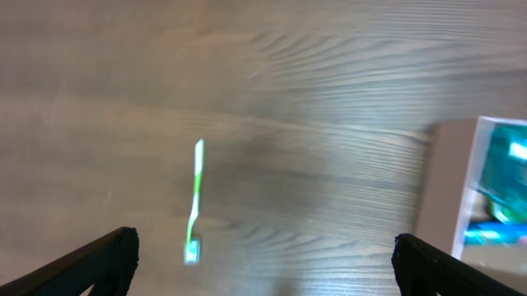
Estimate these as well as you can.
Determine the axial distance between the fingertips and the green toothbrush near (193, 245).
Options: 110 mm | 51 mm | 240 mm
240 mm
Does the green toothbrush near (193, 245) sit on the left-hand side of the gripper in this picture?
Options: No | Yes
Yes
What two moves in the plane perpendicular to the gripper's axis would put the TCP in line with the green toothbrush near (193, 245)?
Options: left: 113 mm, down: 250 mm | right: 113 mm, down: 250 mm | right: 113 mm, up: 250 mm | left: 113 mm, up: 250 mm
left: 113 mm, down: 250 mm
